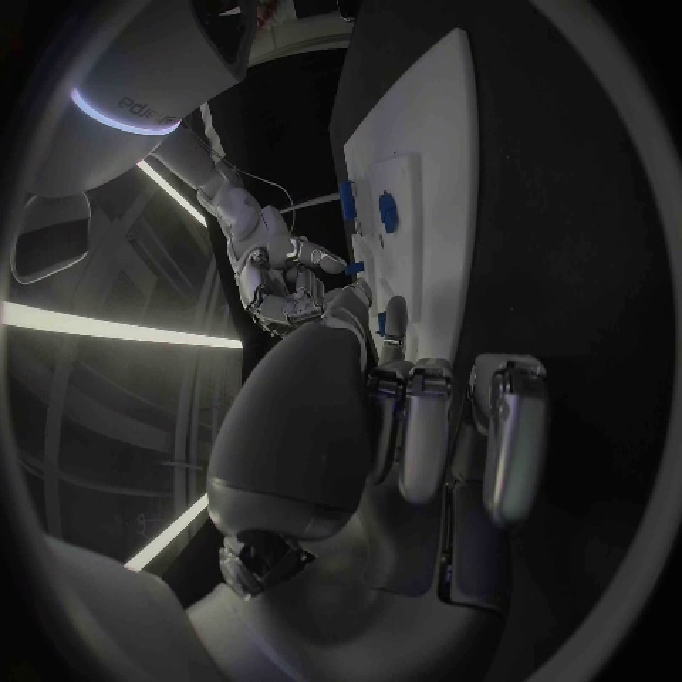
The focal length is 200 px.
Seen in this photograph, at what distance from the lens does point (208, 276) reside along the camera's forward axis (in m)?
2.141

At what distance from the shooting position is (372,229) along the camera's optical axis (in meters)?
0.266

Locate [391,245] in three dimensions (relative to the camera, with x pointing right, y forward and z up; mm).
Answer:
(48, 181, 78)

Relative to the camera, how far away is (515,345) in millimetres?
69

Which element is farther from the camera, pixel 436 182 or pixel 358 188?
pixel 358 188

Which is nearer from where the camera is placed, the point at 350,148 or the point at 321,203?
the point at 350,148

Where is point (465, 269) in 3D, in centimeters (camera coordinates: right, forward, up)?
(6.8, 9.2, 3.2)

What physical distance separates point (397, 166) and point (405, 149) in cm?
1.4

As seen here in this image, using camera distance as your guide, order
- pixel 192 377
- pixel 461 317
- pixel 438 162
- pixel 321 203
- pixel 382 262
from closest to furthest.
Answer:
1. pixel 438 162
2. pixel 461 317
3. pixel 382 262
4. pixel 321 203
5. pixel 192 377

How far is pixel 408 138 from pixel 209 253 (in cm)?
306.2

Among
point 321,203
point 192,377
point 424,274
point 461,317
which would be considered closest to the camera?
point 461,317

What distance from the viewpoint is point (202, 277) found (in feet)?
7.066

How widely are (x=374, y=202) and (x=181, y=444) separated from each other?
2.315 metres

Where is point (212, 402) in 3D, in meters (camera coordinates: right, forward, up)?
(-1.542, 1.922, -0.571)

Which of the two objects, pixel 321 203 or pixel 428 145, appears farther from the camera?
pixel 321 203

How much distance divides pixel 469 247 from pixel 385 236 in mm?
125

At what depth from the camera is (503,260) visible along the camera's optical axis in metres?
0.067

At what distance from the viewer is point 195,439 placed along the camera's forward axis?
1581 mm

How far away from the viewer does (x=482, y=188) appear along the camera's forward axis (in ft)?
0.217

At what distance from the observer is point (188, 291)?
1939 millimetres

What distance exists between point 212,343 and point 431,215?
6.836 feet

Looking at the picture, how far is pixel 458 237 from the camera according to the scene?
0.289 feet

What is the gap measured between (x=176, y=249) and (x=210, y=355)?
1176mm
